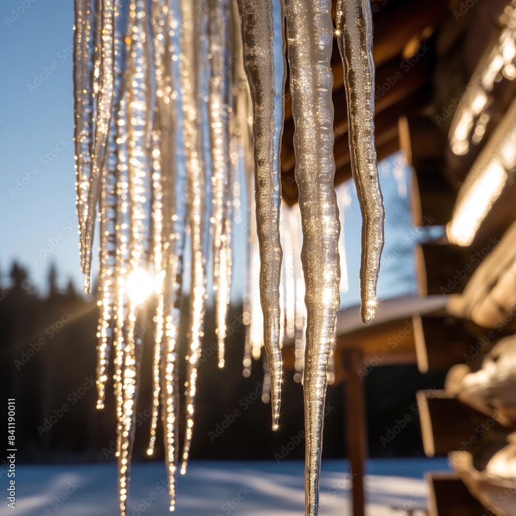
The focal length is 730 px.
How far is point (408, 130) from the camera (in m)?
2.268
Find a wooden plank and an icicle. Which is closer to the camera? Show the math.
Wooden plank: pixel (454, 428), depth: about 210.1 cm
Icicle: pixel (109, 225), depth: about 110.0 cm
Comparison: 110.0 < 210.1
Closer: icicle
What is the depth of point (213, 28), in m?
1.131
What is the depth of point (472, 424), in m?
2.106
